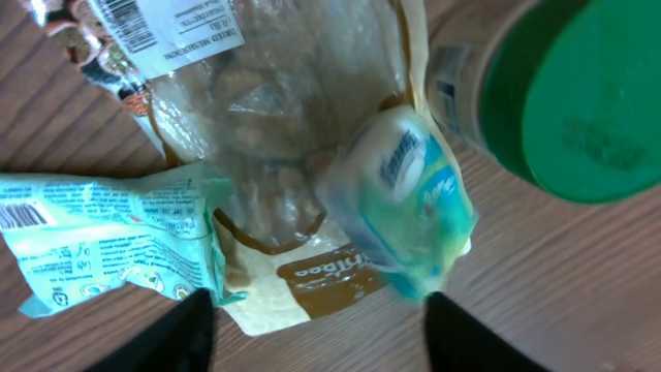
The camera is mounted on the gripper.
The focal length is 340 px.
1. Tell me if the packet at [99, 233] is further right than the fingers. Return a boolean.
false
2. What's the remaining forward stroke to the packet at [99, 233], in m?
0.06 m
